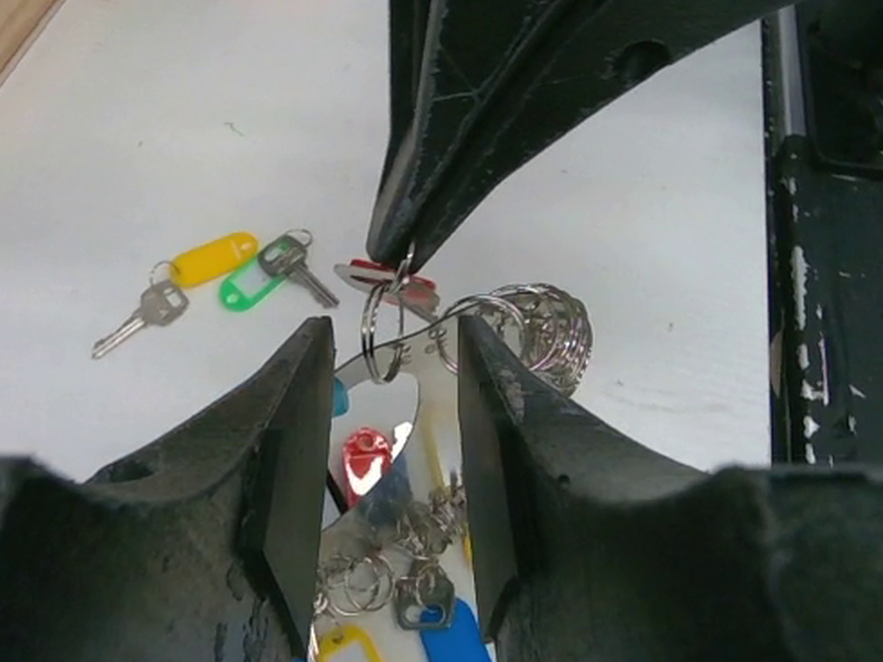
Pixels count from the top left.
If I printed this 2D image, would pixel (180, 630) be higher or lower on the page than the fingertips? lower
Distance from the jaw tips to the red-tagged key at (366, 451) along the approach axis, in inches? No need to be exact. 2 in
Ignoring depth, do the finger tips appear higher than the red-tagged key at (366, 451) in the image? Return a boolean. true
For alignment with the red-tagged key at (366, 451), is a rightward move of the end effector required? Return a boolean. false
